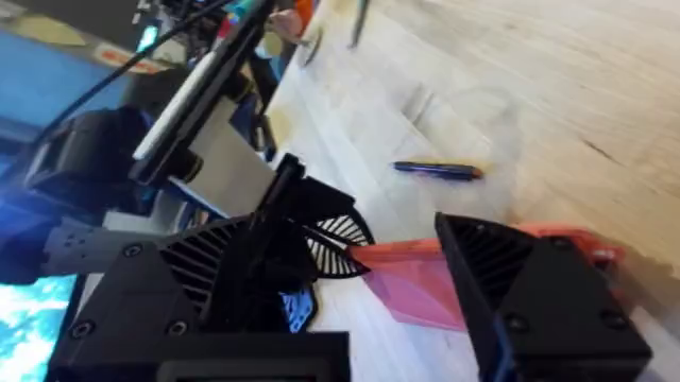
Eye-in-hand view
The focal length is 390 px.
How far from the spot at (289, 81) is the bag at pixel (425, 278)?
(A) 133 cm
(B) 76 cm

(B) 76 cm

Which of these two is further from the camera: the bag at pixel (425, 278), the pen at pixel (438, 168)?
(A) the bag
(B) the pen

(B) the pen

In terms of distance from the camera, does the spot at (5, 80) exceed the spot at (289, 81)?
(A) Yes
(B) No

(A) Yes

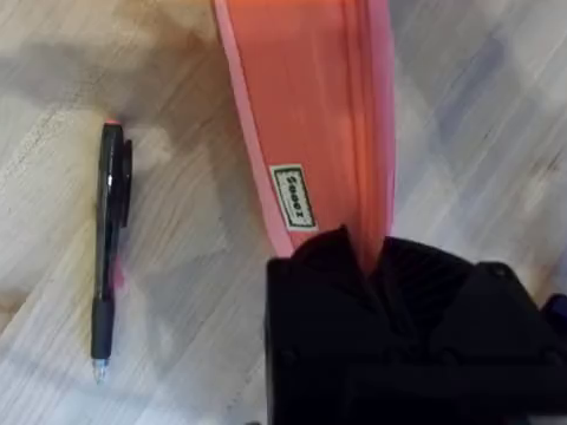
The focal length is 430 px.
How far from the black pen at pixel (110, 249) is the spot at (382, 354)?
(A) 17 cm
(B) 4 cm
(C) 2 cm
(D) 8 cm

(A) 17 cm

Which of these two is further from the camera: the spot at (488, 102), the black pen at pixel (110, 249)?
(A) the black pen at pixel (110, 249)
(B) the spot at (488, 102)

(B) the spot at (488, 102)

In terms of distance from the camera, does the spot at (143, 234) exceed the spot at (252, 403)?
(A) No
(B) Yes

(A) No

